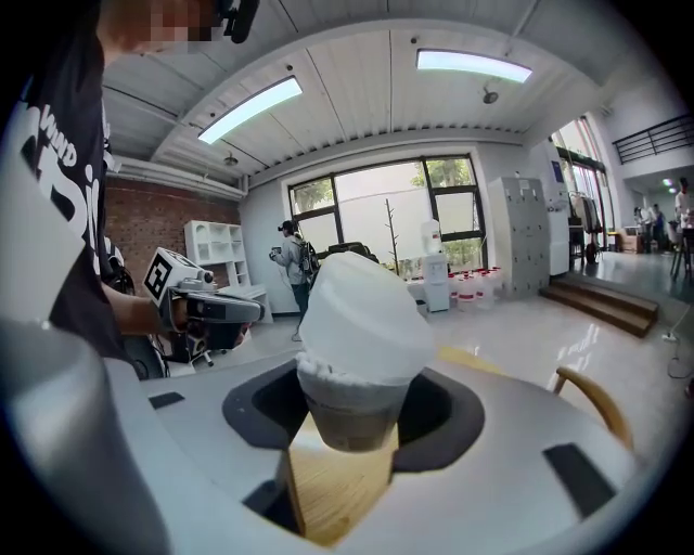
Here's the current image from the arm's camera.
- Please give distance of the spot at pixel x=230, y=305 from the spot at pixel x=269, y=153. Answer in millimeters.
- 3214 millimeters.
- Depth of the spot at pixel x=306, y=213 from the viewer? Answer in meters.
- 3.116 meters.
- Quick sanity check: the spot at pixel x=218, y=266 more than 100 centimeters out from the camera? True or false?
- True.
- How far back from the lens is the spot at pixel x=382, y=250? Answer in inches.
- 115.9 inches.
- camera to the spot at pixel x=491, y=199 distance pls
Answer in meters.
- 2.048 meters.
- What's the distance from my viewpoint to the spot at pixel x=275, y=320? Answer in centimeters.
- 297.4 centimeters.
